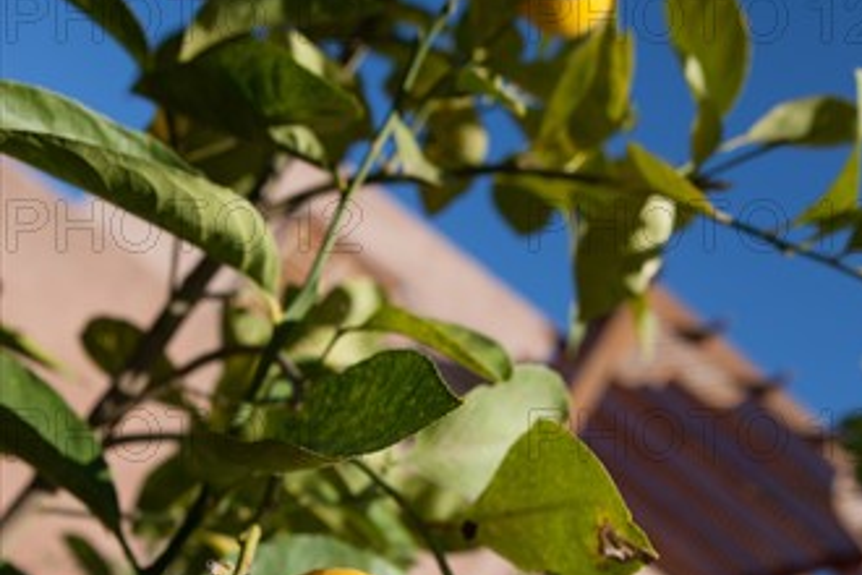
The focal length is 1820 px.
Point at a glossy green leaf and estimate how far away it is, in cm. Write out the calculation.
Pixel: (338, 419)
Opposite edges: (199, 461), (442, 380)
Apparent span = √((442 − 199)² + (461 − 380)²) = 256 px
True span ≈ 7.8 cm
Depth = focal length × true span ÷ apparent span = 1820 × 7.8 ÷ 256 = 55.5 cm
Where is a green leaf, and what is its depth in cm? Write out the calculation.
Pixel: (252, 90)
Opposite edges: (142, 79), (361, 105)
Apparent span = √((361 − 142)² + (105 − 79)²) = 221 px
True span ≈ 8.5 cm
Depth = focal length × true span ÷ apparent span = 1820 × 8.5 ÷ 221 = 70.0 cm
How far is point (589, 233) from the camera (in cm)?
83.7
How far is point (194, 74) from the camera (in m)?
0.70
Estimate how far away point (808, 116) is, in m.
0.84
